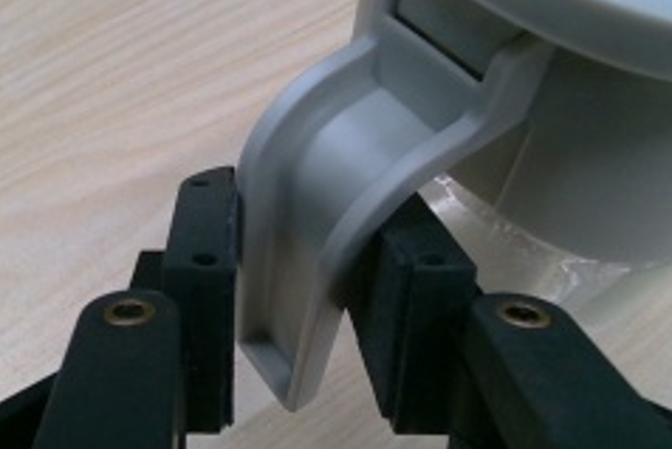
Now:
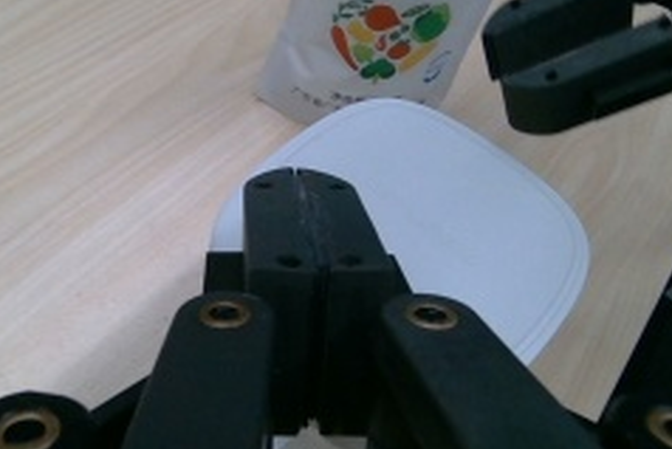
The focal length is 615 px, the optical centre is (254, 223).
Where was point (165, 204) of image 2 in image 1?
hidden
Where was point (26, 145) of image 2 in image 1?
[343, 19]
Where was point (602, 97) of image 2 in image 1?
moved
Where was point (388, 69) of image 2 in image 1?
out of view
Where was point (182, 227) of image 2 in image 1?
hidden
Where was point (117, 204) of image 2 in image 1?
hidden
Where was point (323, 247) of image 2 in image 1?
on the gripper
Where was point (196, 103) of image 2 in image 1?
out of view
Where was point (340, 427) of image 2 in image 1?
on the gripper
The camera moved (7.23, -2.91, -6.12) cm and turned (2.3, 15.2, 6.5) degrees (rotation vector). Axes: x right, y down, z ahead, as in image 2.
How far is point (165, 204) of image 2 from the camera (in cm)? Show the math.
In image 1: hidden, so can't triangulate
Depth ≈ 28.2 cm
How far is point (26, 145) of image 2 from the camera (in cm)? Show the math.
In image 1: (343, 19)
Lens distortion: small
With the camera's turn undone = (343, 19) rotated by (-2.3, -15.2, -6.5) degrees = (157, 46)
Shift in x = 157 - 26 = 131 px
Pixels from centre = 157 - 254 = -97 px
Depth = (focal length * move right - pixels from centre * move ahead) / shift = (615 * 7.23 - (-97) * (-6.12)) / 131 = (4446.45 - 593.64) / 131 = 3852.81 / 131 = 29.4 cm
